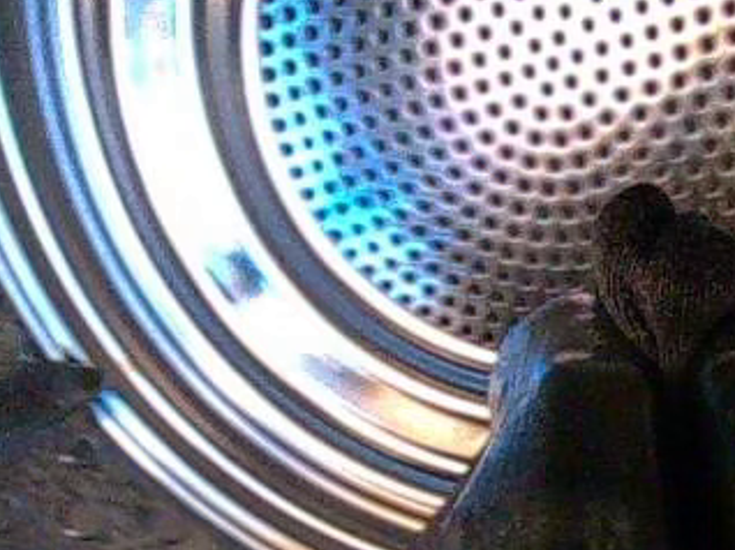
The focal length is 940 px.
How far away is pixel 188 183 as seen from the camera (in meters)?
0.515

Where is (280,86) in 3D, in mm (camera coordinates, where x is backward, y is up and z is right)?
(-504, 96, -43)

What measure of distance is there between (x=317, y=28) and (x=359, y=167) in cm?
7.2

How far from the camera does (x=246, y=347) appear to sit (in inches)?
19.93

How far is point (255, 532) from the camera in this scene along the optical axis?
0.474 meters

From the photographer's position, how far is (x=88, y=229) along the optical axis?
509 mm

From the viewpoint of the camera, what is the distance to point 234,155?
1.682ft

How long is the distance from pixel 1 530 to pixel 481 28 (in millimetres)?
339

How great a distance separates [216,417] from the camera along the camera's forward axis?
1.625 ft

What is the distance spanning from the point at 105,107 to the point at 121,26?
0.041 m

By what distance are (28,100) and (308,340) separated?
18.0 cm

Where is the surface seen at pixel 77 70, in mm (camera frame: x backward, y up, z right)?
(-500, 100, -141)

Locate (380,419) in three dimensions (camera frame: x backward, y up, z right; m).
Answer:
(-0.491, -0.076, 0.007)

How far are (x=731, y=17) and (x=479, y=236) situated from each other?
0.524ft

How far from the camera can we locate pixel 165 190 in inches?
20.23

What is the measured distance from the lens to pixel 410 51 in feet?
1.588

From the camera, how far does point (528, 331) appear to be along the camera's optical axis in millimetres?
87

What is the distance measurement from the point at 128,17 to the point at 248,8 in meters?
0.058
